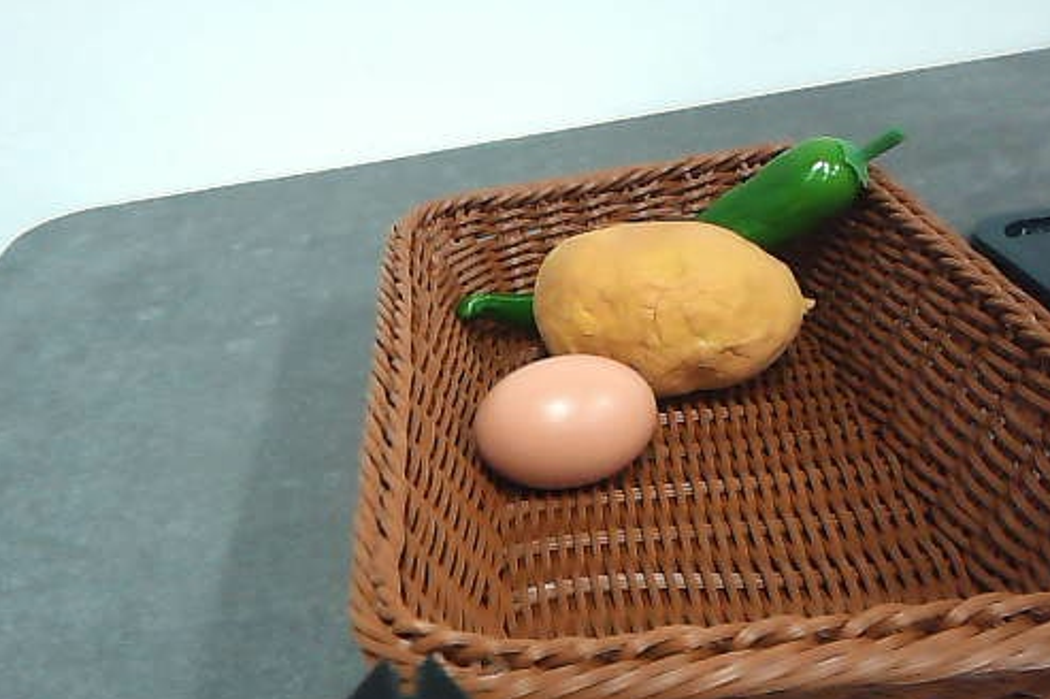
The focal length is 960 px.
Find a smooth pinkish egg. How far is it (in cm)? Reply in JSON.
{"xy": [563, 420], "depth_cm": 30.2}
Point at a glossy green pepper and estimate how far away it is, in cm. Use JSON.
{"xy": [797, 188], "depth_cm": 36.4}
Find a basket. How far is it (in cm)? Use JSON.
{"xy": [733, 659], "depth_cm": 19.0}
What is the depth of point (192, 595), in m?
0.329
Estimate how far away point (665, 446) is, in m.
0.336
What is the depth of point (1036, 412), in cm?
26.0
